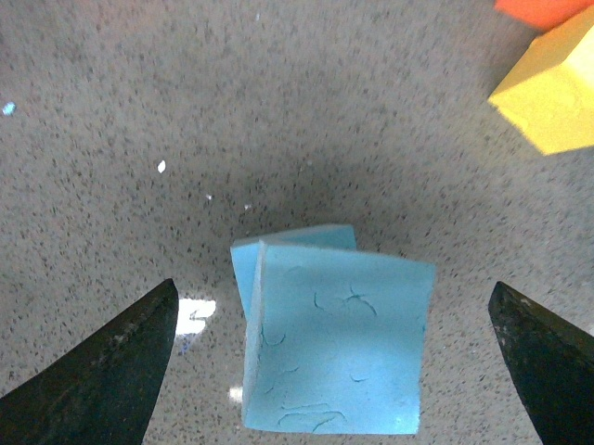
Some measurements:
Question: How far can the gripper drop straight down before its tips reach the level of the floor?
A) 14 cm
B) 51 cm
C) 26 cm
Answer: A

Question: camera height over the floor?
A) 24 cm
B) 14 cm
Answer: A

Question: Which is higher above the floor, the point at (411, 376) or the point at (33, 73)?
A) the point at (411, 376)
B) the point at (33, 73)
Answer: A

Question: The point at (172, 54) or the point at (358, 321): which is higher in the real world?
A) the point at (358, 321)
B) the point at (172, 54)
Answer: A

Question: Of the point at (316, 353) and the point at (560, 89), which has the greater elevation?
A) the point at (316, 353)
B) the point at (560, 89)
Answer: A

